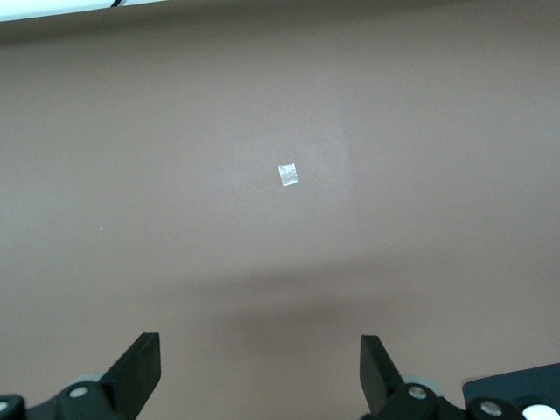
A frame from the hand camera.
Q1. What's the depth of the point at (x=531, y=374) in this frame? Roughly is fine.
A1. 490 millimeters

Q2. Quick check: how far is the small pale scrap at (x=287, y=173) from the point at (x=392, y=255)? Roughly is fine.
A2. 197 millimeters

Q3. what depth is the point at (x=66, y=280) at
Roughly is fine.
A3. 512 millimeters

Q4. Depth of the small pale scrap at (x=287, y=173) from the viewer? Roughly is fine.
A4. 503 millimeters

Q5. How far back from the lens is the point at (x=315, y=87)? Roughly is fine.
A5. 500 millimeters

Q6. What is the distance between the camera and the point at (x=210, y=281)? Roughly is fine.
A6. 507 millimeters

